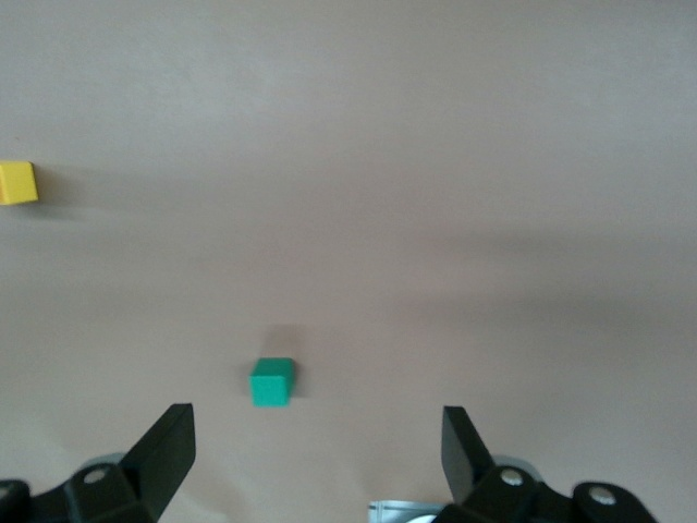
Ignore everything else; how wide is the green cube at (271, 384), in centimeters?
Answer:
Best guess: 6.3 centimeters.
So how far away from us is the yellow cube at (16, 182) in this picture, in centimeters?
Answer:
That's 52.6 centimeters.
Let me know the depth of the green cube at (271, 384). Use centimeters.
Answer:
Maybe 57.0 centimeters.
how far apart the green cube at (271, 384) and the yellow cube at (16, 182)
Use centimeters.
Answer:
It comes to 41.3 centimeters.
